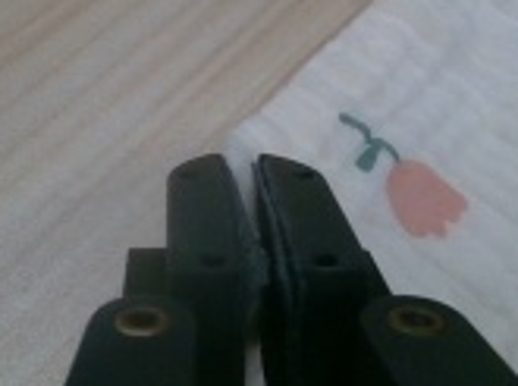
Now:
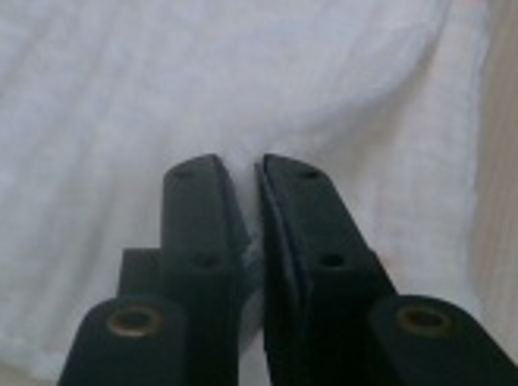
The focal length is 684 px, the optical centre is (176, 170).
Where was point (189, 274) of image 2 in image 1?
on the gripper
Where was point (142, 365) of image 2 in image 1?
on the gripper
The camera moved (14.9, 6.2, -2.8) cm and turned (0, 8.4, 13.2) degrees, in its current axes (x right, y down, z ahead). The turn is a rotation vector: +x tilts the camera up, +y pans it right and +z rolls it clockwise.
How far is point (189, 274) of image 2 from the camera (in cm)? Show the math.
In image 1: it moves with the camera, so can't triangulate
Estimated depth ≈ 7.5 cm
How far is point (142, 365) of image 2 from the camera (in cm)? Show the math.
In image 1: it moves with the camera, so can't triangulate
Estimated depth ≈ 6.3 cm
